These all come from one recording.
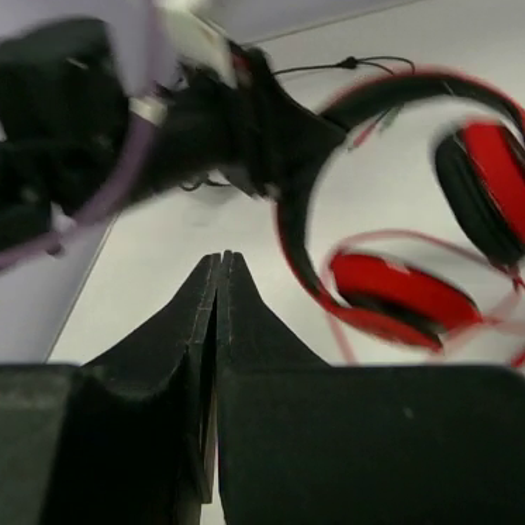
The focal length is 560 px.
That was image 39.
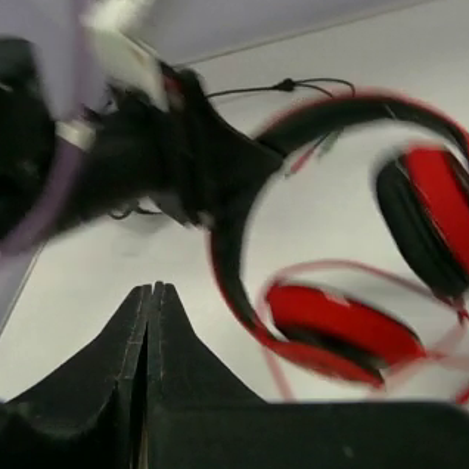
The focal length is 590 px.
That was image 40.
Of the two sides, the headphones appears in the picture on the right.
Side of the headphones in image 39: right.
